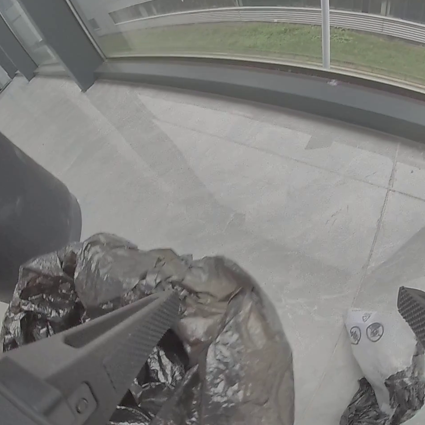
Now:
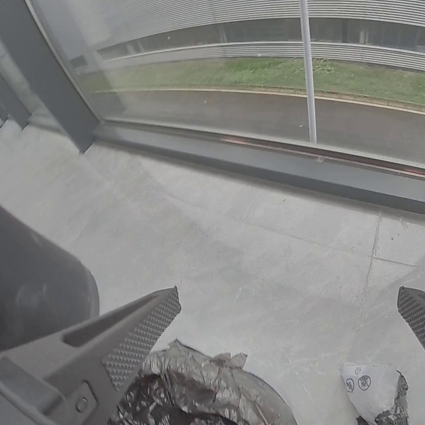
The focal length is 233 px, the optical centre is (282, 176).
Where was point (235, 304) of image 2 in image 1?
[224, 231]
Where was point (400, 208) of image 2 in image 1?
[421, 141]
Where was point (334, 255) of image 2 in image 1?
[344, 183]
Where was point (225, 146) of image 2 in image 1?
[230, 71]
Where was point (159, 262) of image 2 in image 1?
[147, 186]
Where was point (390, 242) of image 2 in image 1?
[409, 175]
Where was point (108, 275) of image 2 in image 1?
[93, 202]
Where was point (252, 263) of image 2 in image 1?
[249, 186]
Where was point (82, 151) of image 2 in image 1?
[84, 90]
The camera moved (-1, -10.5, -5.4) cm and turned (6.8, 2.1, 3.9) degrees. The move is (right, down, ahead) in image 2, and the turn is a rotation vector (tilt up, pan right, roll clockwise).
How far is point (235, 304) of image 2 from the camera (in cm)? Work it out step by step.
Same point in image 1: (224, 231)
Lens distortion: too large to triangulate
Depth ≈ 40.7 cm
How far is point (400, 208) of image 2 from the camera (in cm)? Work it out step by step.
Same point in image 1: (421, 141)
Lens distortion: too large to triangulate
Depth ≈ 46.9 cm
